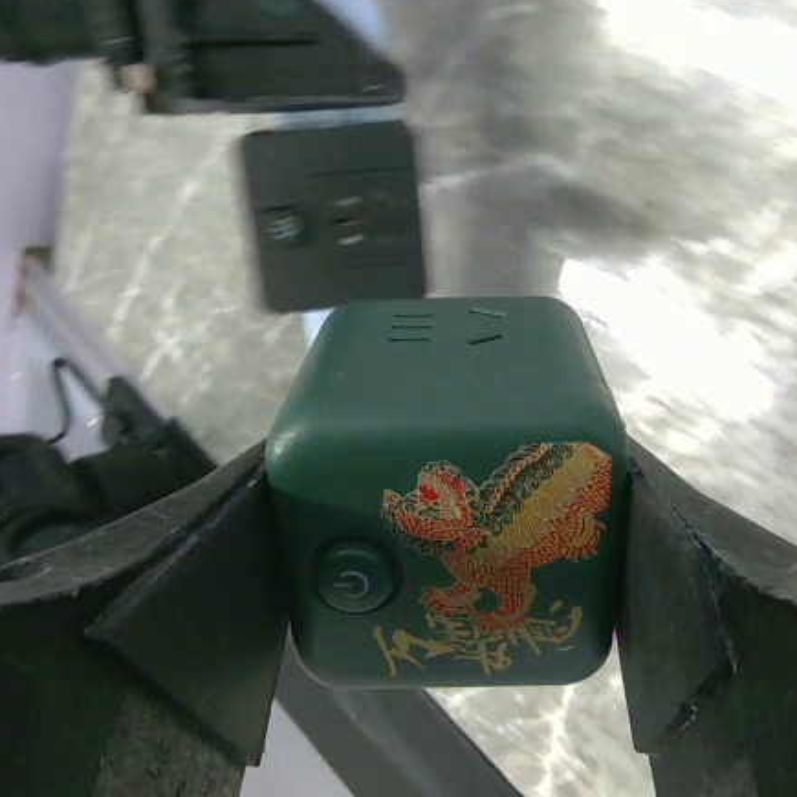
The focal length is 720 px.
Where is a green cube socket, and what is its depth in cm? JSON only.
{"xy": [444, 469], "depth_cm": 10.7}
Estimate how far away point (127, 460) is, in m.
0.530
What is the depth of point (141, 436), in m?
0.578
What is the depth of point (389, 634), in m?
0.117
